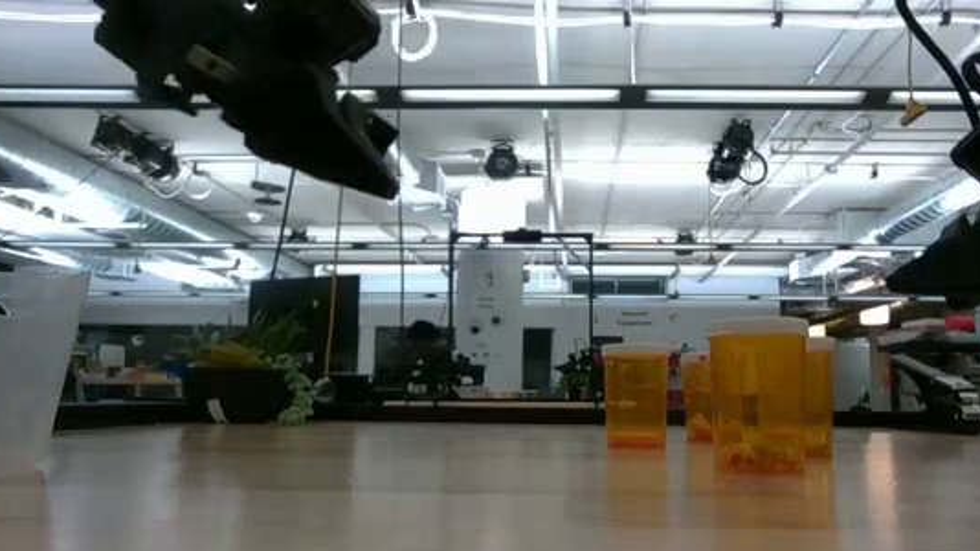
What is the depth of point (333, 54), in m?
0.379
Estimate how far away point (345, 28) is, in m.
0.366
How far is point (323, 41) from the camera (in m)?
0.366
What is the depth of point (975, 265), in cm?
35.8
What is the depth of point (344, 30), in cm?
36.7
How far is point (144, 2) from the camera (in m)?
0.359
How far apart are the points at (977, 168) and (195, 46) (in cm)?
47.0
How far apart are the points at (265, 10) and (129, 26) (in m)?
0.103
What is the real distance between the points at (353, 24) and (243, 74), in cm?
8.3
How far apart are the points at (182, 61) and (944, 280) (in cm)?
42.7
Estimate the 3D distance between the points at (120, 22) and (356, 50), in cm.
14.2
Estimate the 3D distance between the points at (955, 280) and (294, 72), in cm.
39.9
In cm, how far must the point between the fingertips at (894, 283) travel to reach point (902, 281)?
1.1
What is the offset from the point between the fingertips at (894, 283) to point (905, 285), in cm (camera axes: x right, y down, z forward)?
0.0, 0.2, -1.2
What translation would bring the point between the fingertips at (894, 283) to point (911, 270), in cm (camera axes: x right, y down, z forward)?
0.3, -0.7, -1.3
